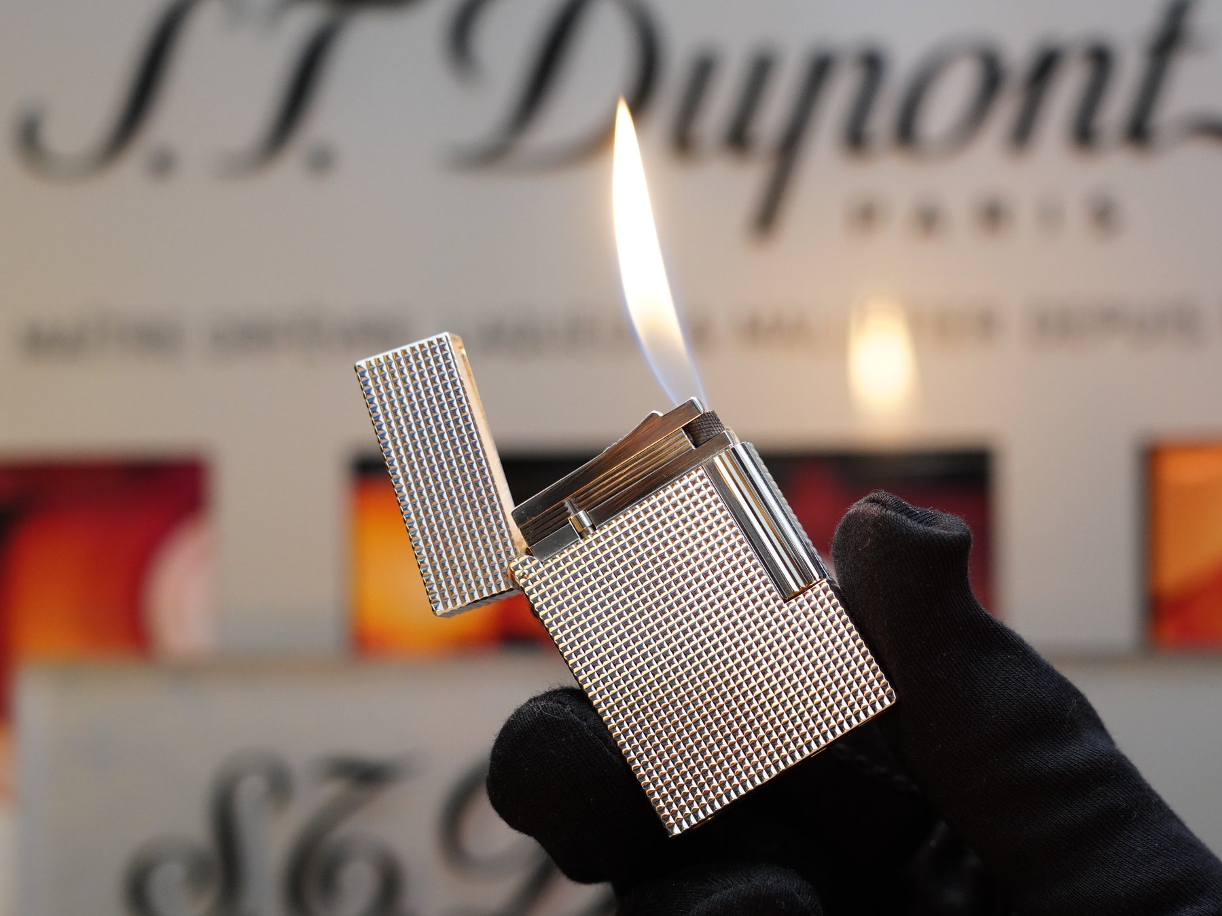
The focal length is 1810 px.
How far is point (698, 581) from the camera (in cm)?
23.9
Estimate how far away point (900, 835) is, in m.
0.312
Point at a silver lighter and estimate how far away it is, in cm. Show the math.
Pixel: (636, 582)
Edges: (354, 366), (839, 733)
Apparent span = sqrt((839 - 354)^2 + (733 - 366)^2) = 608 px
Real span ≈ 8.0 cm
Distance from the camera = focal length * real span / apparent span = 1810 * 8.0 / 608 = 23.8 cm
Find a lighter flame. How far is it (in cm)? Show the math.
Pixel: (645, 269)
Edges: (618, 101), (678, 402)
Apparent span = sqrt((678 - 618)^2 + (402 - 101)^2) = 307 px
Real span ≈ 4.1 cm
Distance from the camera = focal length * real span / apparent span = 1810 * 4.1 / 307 = 24.2 cm
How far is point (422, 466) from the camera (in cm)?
24.6
